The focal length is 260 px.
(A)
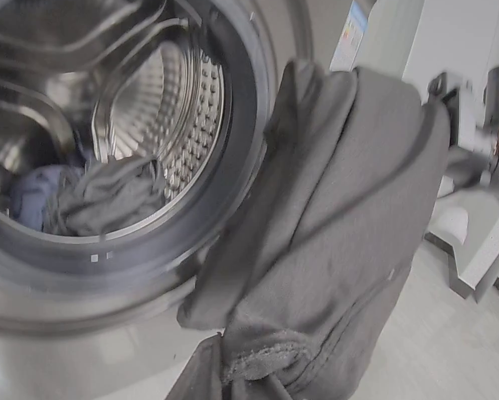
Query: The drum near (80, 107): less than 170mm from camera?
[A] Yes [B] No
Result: [B] No
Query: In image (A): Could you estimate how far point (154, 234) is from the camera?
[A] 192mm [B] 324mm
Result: [B] 324mm
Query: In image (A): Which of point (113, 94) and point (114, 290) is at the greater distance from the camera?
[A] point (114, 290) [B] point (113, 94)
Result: [B] point (113, 94)
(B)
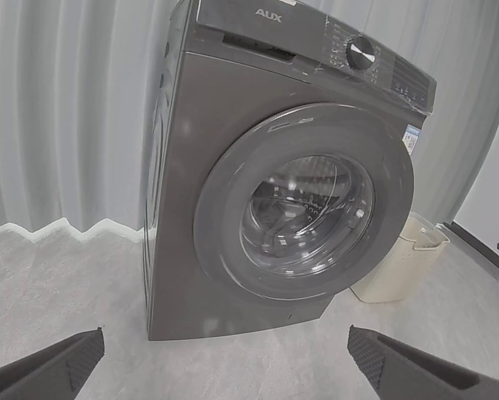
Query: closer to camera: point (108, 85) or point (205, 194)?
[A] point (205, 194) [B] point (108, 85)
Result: [A] point (205, 194)
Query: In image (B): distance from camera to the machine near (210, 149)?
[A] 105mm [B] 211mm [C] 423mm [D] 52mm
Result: [C] 423mm
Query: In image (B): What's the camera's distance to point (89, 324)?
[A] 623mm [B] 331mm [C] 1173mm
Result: [A] 623mm
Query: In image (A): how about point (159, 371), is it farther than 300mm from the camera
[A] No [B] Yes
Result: [B] Yes
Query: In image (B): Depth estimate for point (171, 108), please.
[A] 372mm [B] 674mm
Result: [A] 372mm
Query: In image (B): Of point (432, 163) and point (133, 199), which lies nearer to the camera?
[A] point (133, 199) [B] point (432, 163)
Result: [A] point (133, 199)
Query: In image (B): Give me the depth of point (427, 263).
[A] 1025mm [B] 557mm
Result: [A] 1025mm
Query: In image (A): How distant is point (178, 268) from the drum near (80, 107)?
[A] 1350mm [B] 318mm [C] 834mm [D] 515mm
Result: [B] 318mm
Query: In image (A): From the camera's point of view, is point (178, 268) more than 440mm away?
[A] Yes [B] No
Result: [B] No
